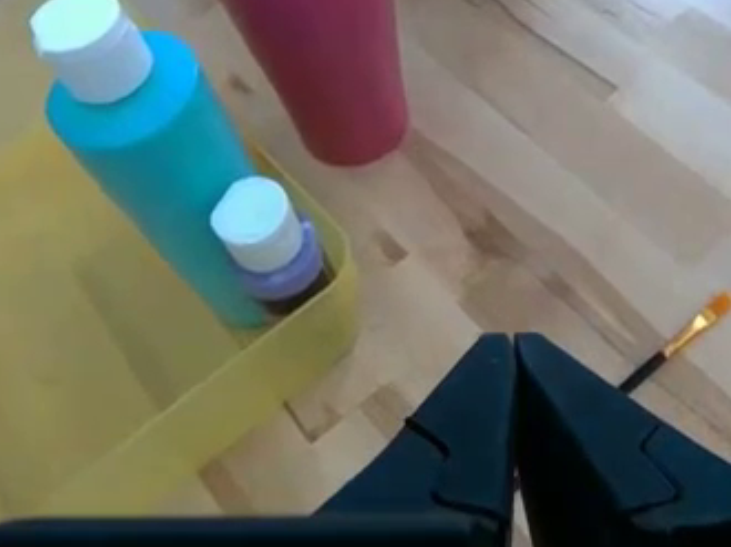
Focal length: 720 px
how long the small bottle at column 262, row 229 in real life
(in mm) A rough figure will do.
51 mm
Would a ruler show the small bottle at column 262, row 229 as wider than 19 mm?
yes
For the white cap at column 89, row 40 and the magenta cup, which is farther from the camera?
the magenta cup
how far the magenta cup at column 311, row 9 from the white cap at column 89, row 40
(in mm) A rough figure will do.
96 mm
